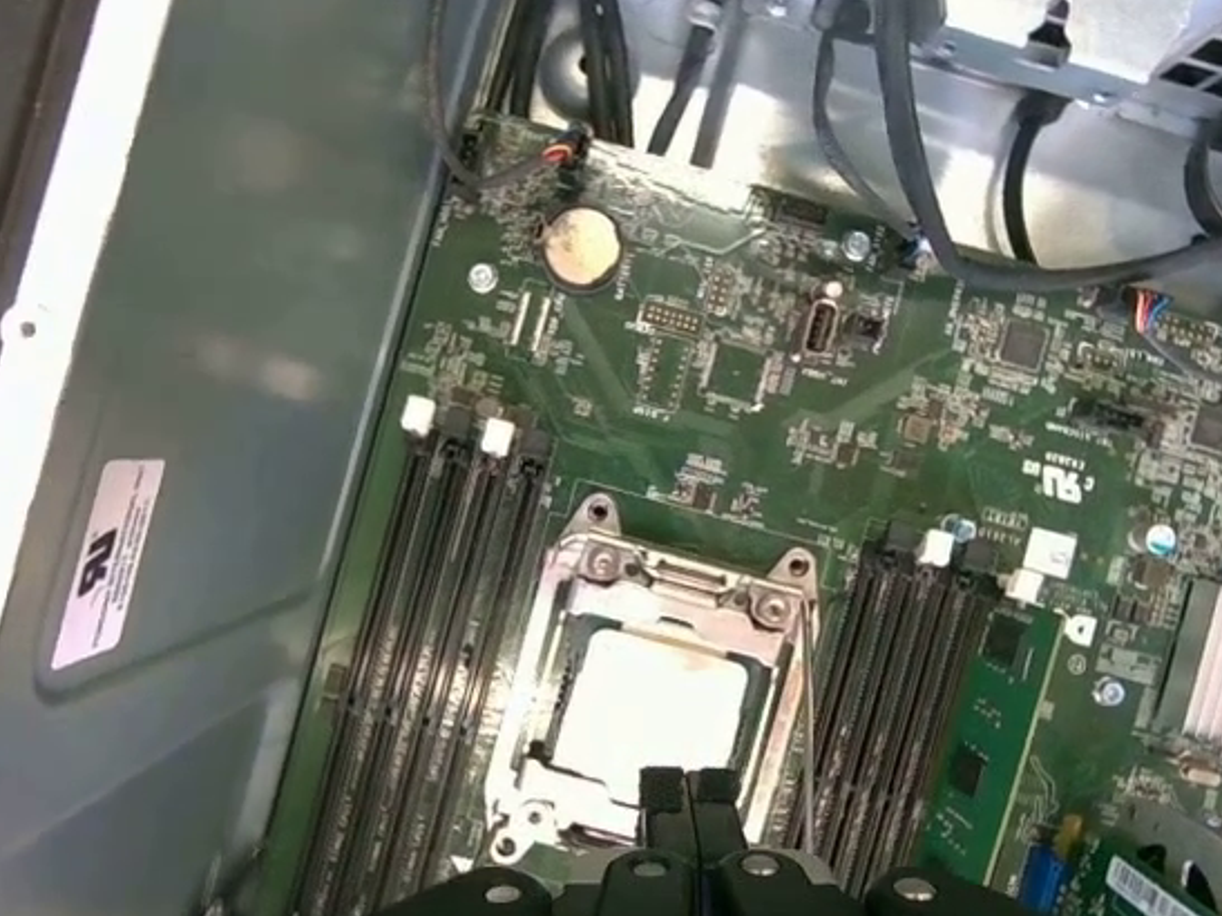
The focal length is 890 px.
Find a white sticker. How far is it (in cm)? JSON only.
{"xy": [126, 561], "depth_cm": 13.2}
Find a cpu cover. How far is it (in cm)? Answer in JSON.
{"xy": [791, 669], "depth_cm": 23.8}
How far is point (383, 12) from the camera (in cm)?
16.7
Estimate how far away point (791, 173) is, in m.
0.253
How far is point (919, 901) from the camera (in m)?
0.105
